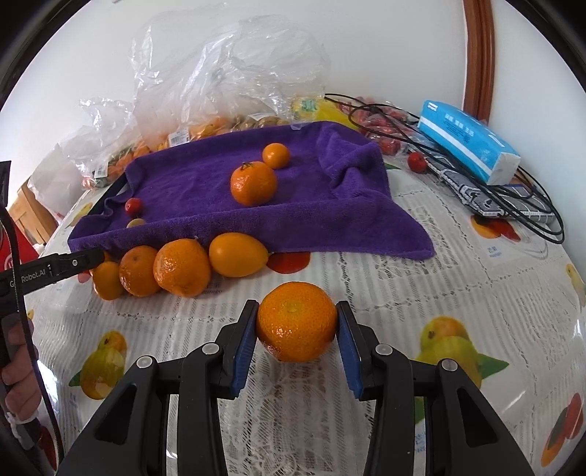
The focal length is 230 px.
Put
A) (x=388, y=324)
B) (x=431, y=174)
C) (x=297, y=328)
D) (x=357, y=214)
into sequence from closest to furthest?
(x=297, y=328), (x=388, y=324), (x=357, y=214), (x=431, y=174)

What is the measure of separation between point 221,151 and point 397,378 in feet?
1.12

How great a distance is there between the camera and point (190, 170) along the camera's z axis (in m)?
0.29

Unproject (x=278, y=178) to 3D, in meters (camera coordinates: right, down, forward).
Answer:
(-0.021, -0.079, 0.242)

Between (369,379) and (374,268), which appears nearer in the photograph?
(369,379)

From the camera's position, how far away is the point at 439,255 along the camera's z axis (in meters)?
0.16

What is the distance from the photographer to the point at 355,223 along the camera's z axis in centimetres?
15.5

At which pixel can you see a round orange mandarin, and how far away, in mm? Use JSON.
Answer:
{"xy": [296, 320], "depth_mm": 96}

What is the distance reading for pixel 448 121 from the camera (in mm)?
224

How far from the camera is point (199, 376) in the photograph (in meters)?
0.06

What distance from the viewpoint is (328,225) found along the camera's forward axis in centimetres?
15.6

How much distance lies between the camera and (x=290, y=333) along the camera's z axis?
3.71 inches

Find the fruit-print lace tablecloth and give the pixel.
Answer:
[421, 293]

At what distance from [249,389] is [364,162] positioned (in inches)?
7.59

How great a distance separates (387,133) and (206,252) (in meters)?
0.28

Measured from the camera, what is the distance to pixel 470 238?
164 millimetres

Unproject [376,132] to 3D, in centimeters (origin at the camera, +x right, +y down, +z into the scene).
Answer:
(10.5, -15.5, 25.8)

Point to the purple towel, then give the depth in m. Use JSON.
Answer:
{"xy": [190, 187], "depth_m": 0.251}

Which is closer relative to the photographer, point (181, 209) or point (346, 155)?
point (346, 155)

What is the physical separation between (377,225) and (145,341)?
0.19 m
